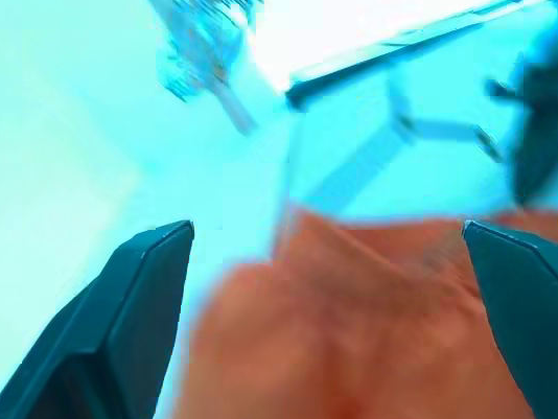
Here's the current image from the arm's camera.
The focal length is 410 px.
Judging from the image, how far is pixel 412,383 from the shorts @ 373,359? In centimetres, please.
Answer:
About 3.0 cm.
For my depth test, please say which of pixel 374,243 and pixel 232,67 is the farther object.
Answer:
Pixel 232,67.
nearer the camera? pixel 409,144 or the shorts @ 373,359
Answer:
The shorts @ 373,359.
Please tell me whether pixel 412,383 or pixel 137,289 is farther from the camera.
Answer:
Pixel 412,383.
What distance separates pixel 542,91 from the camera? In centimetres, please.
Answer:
About 26.8 cm.
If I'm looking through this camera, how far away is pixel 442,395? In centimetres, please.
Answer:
About 24.9 cm.
